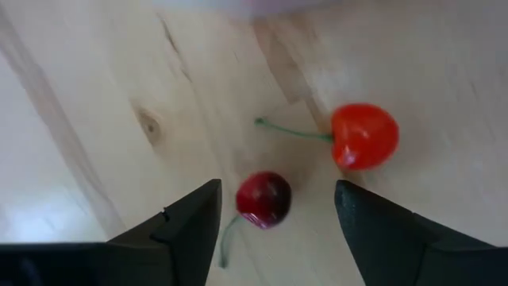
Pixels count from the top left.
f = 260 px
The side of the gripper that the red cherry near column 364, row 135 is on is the right.
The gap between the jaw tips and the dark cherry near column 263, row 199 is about 0.5 in.
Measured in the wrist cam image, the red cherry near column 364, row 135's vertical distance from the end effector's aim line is 1.1 in up.
